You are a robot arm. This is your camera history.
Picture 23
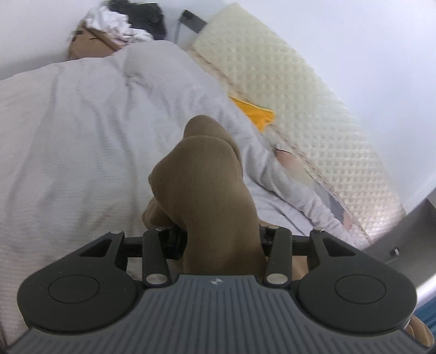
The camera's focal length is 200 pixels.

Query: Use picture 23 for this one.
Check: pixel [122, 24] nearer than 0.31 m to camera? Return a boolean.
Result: False
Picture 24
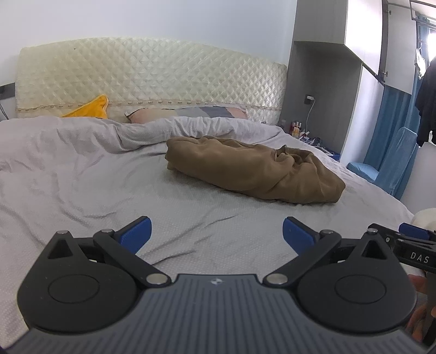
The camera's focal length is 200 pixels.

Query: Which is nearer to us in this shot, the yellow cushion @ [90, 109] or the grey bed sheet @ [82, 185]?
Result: grey bed sheet
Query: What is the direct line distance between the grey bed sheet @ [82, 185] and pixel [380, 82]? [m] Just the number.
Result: 2.534
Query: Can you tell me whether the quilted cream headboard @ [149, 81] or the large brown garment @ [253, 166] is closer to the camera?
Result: large brown garment
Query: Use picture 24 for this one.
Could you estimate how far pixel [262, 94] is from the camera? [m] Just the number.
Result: 1.375
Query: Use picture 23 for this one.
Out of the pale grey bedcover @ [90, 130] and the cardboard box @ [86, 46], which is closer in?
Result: pale grey bedcover
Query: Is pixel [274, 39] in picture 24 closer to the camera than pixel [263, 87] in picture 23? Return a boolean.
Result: False
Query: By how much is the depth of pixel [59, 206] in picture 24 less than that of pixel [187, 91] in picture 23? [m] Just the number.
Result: 0.289
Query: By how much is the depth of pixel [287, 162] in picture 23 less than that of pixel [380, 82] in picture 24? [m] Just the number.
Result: 0.552
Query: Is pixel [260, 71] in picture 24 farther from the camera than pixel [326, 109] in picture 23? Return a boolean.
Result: True
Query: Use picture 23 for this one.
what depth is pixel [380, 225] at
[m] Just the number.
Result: 1.108
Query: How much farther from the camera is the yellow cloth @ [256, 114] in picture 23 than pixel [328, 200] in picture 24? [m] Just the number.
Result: 0.350
